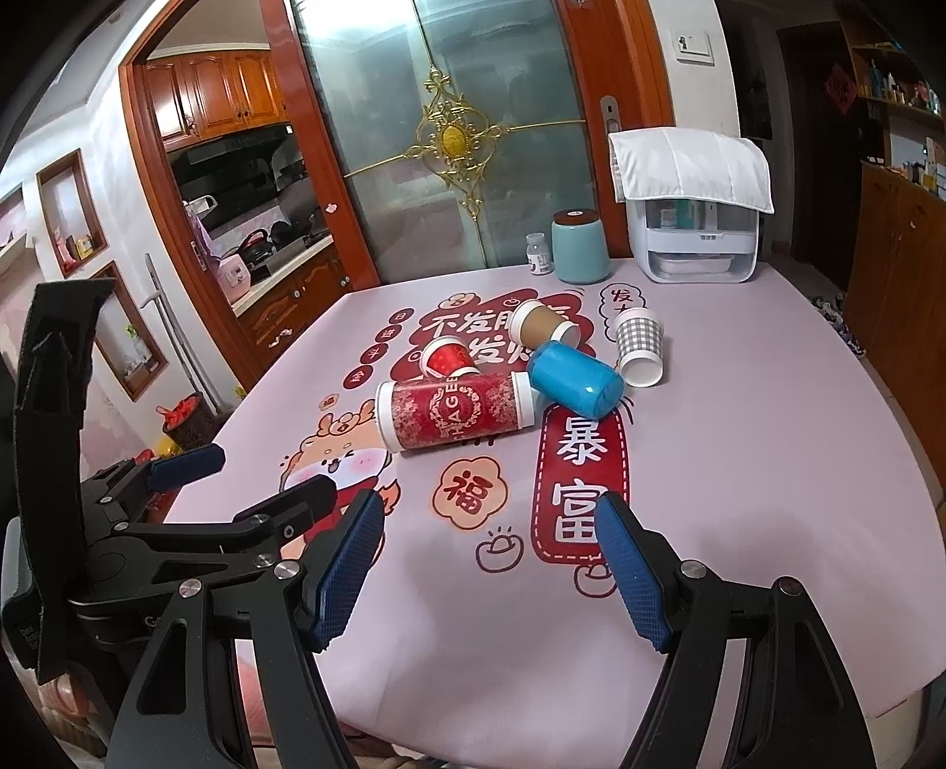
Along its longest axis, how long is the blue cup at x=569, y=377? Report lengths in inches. Maybe 5 inches.
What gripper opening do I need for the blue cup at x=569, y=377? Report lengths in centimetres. It measures about 6 centimetres.
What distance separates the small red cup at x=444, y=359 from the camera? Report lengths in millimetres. The depth is 476 millimetres.
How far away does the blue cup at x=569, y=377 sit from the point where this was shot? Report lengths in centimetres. The camera is 41 centimetres from the blue cup at x=569, y=377.
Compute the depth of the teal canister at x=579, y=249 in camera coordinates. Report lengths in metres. 0.63 metres from the camera.
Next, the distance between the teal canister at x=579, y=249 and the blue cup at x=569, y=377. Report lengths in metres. About 0.36 metres.
